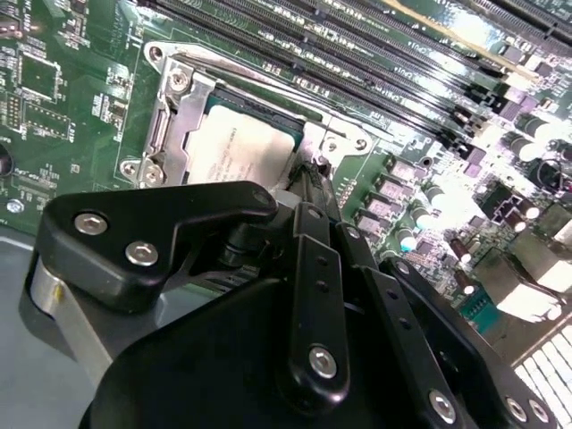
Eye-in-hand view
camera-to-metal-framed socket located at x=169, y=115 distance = 6.0 inches.
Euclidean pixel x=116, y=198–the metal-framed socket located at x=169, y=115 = 3.1 inches.
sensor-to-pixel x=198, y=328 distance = 2.7 inches.
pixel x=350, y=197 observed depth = 6.9 inches.
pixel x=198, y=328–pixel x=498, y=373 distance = 3.0 inches.
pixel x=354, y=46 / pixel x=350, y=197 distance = 2.7 inches.
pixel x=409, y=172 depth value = 6.3 inches.
